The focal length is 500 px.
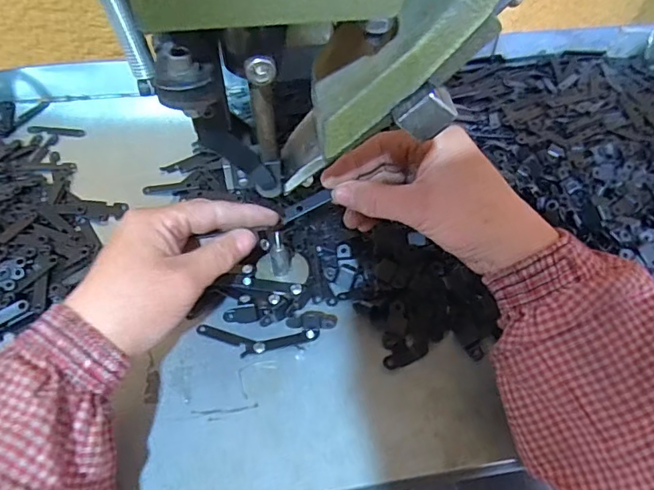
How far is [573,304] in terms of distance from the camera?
260 millimetres

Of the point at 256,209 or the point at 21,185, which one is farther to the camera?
the point at 21,185

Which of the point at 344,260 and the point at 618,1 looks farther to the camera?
the point at 618,1

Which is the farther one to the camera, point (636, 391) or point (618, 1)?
point (618, 1)

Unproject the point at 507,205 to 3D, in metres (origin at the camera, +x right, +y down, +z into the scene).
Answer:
(0.105, -0.023, 0.287)

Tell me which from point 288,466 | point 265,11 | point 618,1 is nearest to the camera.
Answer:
point 265,11

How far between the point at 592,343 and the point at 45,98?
531 mm

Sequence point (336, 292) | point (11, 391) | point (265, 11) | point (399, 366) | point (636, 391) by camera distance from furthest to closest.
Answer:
point (336, 292) → point (399, 366) → point (636, 391) → point (11, 391) → point (265, 11)

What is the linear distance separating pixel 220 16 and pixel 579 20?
139.0cm

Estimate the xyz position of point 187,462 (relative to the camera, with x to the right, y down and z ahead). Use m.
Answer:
(-0.085, 0.133, 0.307)

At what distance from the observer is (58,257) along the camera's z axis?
15.20 inches

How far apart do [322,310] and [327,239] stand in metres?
0.061

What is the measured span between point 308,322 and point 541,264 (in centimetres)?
16.5

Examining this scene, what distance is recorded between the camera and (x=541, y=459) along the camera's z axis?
11.11 inches

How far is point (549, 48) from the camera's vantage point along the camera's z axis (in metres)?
0.541

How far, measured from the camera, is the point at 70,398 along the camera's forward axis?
24.5 cm

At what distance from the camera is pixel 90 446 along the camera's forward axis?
9.86 inches

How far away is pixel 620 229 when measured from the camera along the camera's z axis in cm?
38.3

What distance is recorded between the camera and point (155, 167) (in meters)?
0.457

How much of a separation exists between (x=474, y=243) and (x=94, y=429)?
225mm

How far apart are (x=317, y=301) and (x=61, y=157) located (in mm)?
281

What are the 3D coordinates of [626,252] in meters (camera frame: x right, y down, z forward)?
(0.230, 0.006, 0.376)

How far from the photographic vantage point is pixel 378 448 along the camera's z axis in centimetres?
31.3
